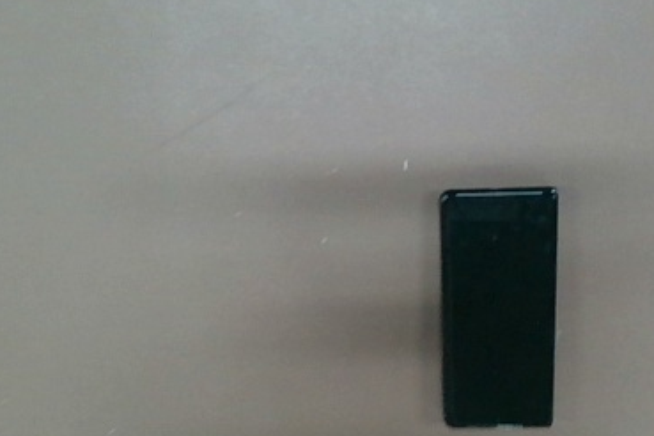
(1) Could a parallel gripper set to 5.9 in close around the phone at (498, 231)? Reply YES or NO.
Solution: YES
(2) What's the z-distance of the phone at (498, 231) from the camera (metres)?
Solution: It's roughly 0.415 m from the lens.
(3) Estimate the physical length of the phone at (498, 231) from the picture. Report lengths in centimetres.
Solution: Estimated 15.3 cm.
